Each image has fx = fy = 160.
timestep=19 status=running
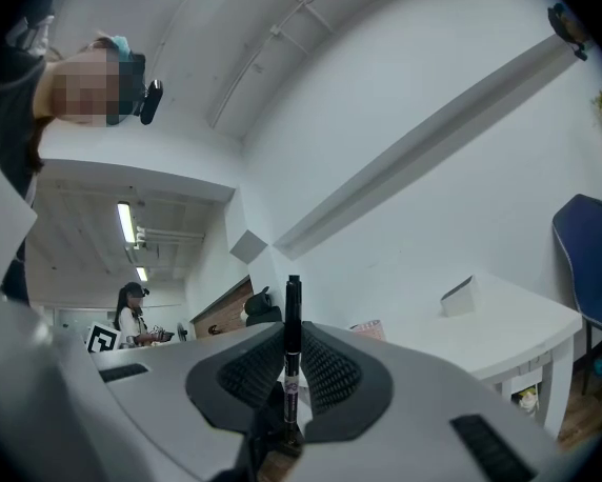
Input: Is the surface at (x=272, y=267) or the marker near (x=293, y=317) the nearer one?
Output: The marker near (x=293, y=317)
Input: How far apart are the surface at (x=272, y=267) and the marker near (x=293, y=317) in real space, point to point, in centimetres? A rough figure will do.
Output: Around 113 cm
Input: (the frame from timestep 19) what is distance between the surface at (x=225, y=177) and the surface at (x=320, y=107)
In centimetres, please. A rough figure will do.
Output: Around 108 cm
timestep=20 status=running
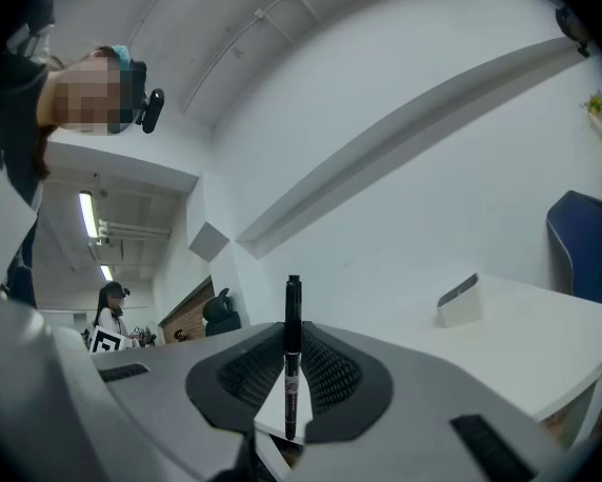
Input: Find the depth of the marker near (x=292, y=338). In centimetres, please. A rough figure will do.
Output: Around 10 cm
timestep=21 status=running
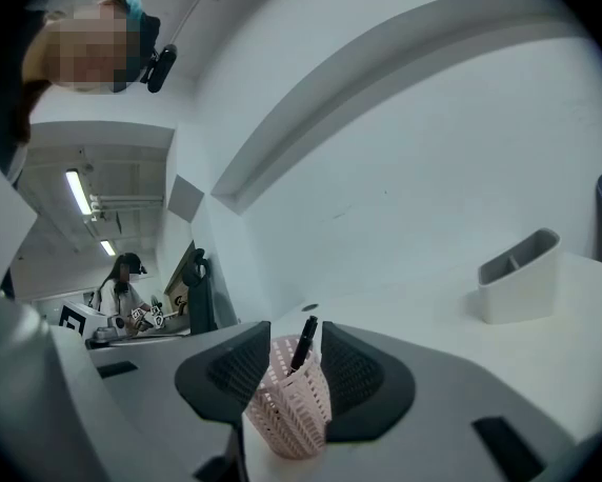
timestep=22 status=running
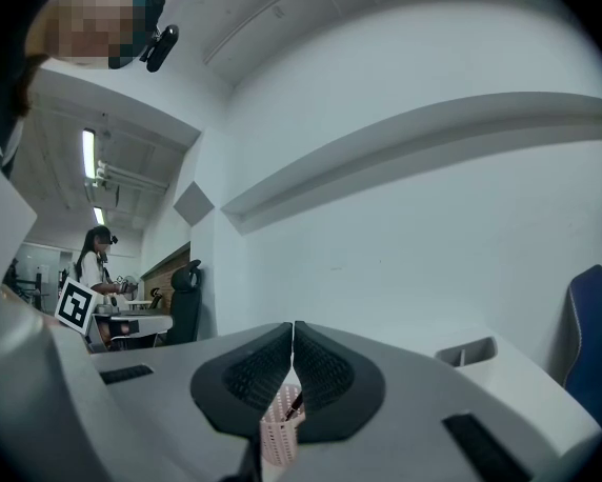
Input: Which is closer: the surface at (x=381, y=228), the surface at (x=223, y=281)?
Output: The surface at (x=381, y=228)
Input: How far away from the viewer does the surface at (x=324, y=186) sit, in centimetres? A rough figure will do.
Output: Around 71 cm
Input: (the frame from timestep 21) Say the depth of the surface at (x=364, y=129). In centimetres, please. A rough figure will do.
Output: Around 47 cm
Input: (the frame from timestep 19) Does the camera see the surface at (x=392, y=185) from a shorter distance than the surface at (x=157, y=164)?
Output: Yes
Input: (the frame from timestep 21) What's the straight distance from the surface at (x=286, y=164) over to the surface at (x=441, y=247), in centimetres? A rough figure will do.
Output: Around 68 cm
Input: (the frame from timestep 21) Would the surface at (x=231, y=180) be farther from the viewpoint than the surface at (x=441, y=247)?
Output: Yes
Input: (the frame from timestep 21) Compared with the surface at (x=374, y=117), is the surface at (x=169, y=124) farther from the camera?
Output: Yes
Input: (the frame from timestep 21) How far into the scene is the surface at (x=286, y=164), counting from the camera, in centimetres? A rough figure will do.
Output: Around 69 cm
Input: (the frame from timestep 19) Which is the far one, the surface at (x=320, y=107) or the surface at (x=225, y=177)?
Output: The surface at (x=225, y=177)
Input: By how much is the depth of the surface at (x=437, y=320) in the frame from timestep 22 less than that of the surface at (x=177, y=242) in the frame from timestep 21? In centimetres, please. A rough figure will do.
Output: 134 cm
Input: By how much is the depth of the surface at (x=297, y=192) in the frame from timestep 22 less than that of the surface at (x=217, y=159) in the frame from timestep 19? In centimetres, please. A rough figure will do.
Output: 69 cm
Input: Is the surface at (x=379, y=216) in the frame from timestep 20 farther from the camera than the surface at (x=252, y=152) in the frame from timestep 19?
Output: No
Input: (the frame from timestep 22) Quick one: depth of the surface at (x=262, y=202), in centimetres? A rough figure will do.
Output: Around 92 cm
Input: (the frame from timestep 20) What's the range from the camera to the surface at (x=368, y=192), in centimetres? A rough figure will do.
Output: Around 72 cm
